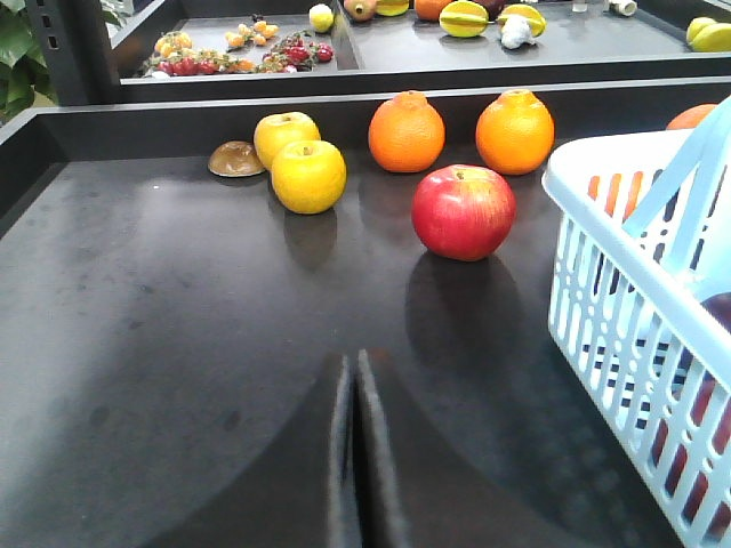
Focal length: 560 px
**At which pixel can you see the basket, and how far away, in centimetres? Answer 'not visible' if you can't see it.**
(594, 227), 32.1 centimetres

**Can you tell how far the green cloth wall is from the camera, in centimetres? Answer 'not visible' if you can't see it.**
not visible

**Does the spot at (94, 127) fall at a range of less than 40 centimetres from the camera? (yes/no)**
no

**Is the spot at (557, 515) more remote from the camera than the spot at (312, 453)? (yes/no)**
yes

